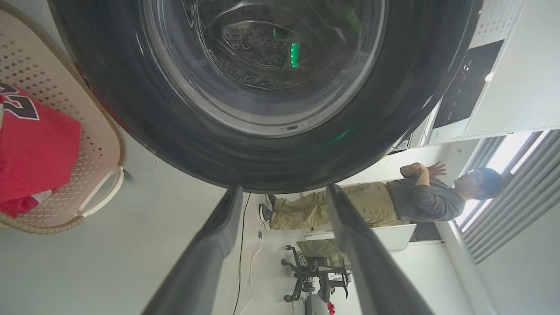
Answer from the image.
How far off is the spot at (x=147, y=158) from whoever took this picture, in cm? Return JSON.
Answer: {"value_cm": 50.9}
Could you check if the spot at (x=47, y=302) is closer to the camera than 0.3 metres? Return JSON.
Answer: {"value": false}
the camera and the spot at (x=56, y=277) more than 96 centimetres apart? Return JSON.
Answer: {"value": false}
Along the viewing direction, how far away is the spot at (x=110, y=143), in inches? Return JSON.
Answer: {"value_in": 15.3}
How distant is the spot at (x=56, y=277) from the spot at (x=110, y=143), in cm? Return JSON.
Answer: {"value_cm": 29.5}
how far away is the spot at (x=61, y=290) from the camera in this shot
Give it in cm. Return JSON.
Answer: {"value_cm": 40.7}
